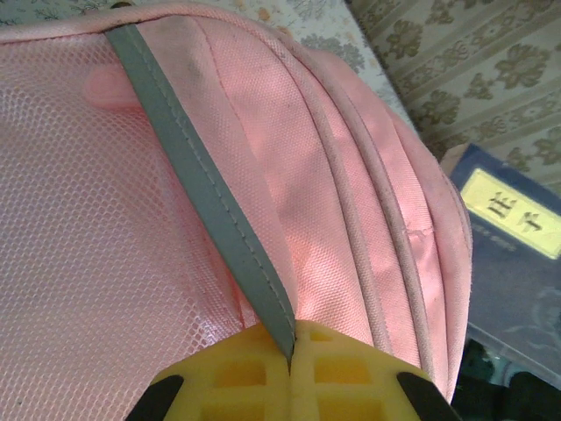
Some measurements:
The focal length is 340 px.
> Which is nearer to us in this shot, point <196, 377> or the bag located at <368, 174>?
Point <196, 377> is closer.
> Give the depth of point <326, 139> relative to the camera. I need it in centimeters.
I'd estimate 13.5cm.
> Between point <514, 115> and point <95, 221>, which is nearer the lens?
Point <95, 221> is closer.
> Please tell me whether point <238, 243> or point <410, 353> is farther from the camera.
My answer is point <410, 353>.
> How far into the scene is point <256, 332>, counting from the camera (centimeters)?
Roughly 8.0cm from the viewpoint.
